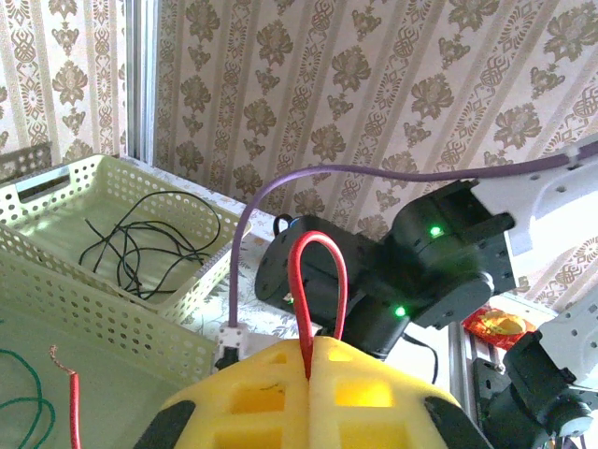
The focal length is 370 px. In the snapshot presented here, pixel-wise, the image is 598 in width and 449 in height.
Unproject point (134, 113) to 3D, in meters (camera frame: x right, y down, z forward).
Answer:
(-0.347, -0.230, 0.747)

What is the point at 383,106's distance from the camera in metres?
0.61

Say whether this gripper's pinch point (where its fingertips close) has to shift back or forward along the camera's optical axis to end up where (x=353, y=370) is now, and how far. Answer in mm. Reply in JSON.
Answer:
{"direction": "back", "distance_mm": 21}

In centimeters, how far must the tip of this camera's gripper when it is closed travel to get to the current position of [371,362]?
2.2

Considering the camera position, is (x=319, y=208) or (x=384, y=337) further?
(x=319, y=208)

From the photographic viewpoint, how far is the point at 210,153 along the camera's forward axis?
30.37 inches

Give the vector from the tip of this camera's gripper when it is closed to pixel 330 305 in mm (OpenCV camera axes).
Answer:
(18, 21, 159)

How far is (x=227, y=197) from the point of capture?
0.73 m

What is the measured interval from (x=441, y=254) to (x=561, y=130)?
466 millimetres

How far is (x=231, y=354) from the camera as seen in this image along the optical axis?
294 mm

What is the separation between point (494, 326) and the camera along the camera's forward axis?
0.58 m

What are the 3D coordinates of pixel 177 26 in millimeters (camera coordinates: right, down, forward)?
(-230, -365, 663)

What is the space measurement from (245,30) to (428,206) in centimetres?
52.3

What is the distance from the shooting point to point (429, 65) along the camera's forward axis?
0.56 metres

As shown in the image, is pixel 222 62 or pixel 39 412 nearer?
pixel 39 412

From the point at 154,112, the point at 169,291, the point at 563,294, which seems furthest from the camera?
the point at 154,112

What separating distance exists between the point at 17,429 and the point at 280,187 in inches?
21.47

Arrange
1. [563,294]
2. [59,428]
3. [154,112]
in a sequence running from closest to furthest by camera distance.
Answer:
[59,428] < [563,294] < [154,112]

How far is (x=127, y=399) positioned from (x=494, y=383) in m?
0.47

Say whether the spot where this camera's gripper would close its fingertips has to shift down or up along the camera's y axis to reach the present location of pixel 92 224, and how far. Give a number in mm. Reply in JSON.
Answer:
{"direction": "up", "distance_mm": 36}

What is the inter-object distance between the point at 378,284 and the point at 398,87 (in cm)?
44.9

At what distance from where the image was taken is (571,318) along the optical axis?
35.9cm

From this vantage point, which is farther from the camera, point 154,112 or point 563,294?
point 154,112

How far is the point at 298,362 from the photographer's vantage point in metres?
0.08

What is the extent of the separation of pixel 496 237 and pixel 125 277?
0.46m

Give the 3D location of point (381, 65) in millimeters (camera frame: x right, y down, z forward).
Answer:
(129, -259, 586)

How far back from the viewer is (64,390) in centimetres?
36.0
